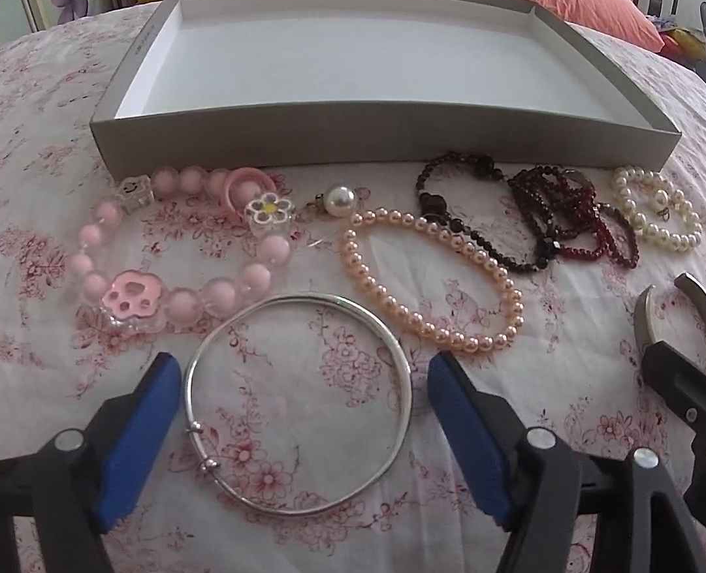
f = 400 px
Q1. How far back from the lens is the surface at column 510, row 286?
A1. ~14.2 cm

Q2. Which is more close to camera, the surface at column 378, row 43 or the surface at column 627, row 423?
A2. the surface at column 627, row 423

Q3. Does the surface at column 266, row 542 appear deeper in the image than the surface at column 83, row 15? Reply YES or NO.
A3. NO

Q4. Give me the depth of the surface at column 356, row 21.
A4. ~25.9 cm

Q5. Distance of the surface at column 583, row 113 from the lens?
A5. ~22.7 cm

